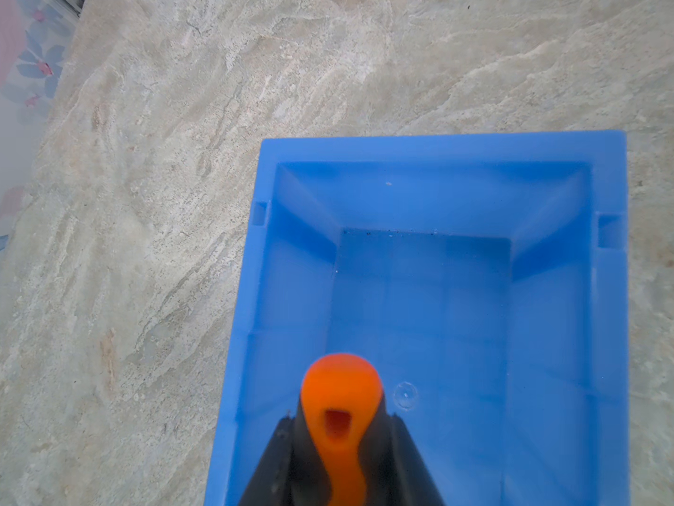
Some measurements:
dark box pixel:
Dark box not found
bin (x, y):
<445, 147>
